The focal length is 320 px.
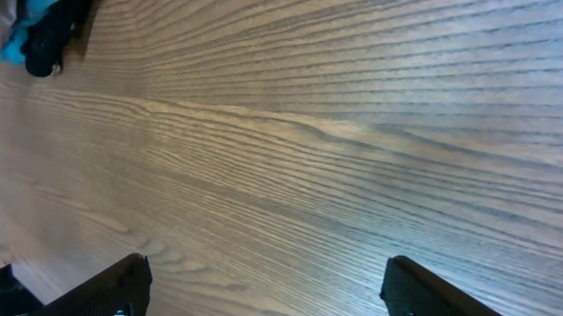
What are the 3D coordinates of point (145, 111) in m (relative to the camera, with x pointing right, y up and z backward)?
(-0.144, 0.049, -0.329)

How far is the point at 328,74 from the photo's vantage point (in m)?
0.219

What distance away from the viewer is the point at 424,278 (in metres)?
0.077

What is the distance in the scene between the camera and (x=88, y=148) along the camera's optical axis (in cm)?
40.6

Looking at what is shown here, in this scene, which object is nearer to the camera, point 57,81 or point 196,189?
point 196,189

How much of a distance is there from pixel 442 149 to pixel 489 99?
0.116ft

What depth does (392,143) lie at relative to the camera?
20.5cm

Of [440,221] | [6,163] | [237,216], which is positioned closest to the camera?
[440,221]

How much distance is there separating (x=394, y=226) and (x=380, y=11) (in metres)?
0.137

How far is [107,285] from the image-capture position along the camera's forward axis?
0.229 ft

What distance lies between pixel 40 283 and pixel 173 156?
51.2 cm

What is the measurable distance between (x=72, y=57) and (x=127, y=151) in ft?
0.502

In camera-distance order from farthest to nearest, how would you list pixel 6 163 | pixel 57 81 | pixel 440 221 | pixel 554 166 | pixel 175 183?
pixel 6 163
pixel 57 81
pixel 175 183
pixel 440 221
pixel 554 166

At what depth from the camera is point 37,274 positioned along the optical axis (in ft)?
1.939

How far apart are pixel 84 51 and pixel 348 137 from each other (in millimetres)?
346

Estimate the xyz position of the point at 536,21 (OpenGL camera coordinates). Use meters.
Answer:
(0.125, 0.067, -0.159)

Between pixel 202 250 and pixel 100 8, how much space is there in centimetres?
29.0

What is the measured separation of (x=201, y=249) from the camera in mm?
319

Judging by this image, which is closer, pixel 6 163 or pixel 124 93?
pixel 124 93

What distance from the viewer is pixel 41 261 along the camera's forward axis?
0.566 meters

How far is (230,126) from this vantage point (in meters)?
0.272

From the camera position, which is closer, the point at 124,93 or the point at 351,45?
the point at 351,45

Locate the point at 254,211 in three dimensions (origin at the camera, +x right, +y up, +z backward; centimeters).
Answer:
(-2.4, -4.6, -27.4)
